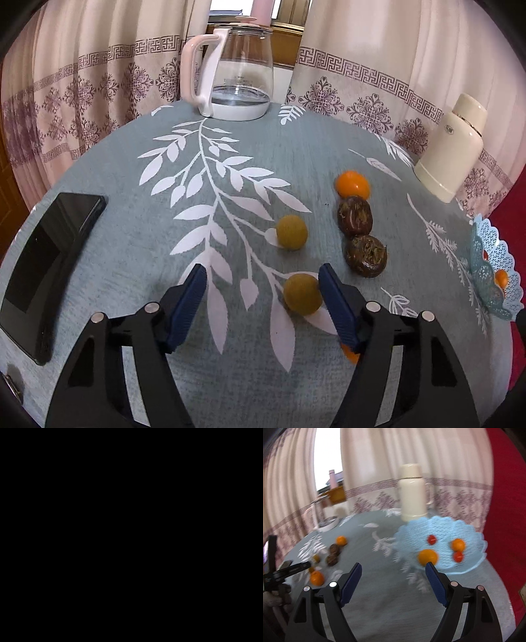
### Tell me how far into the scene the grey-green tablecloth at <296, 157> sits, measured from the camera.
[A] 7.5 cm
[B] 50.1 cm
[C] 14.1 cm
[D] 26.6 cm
[D]

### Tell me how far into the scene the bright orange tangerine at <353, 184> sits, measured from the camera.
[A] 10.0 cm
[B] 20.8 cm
[B]

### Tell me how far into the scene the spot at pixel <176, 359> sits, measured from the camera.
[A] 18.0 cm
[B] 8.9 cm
[B]

